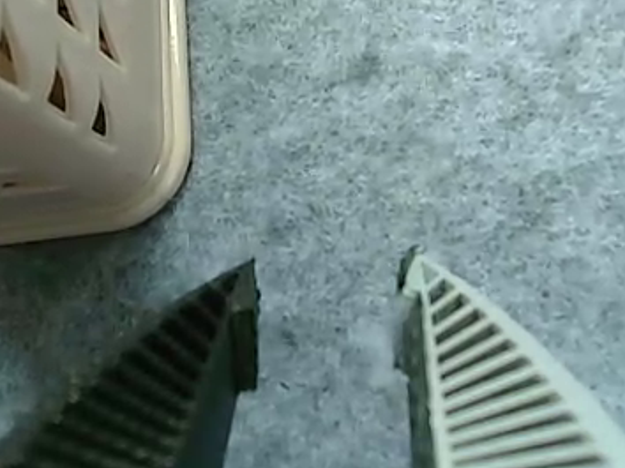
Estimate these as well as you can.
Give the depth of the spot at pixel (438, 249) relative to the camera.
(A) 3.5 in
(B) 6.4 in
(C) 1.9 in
B
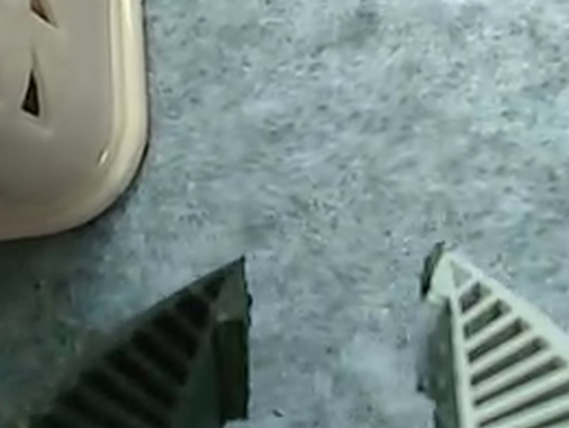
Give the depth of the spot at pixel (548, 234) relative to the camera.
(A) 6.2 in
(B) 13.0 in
A
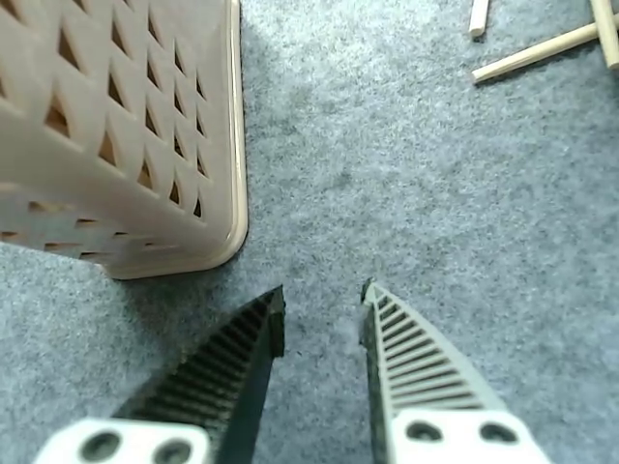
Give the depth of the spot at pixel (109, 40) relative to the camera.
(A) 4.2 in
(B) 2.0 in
A
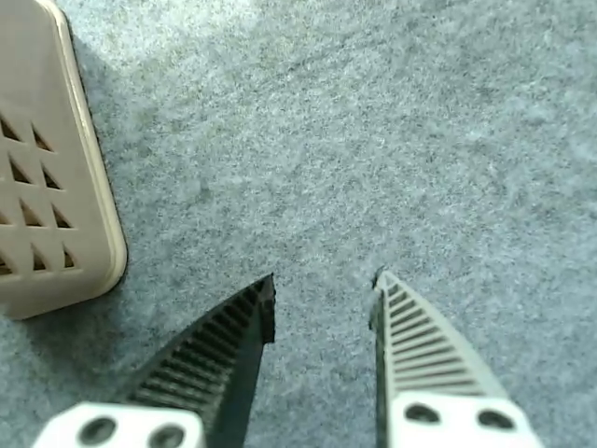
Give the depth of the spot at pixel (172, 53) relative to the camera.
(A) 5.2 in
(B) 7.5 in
B
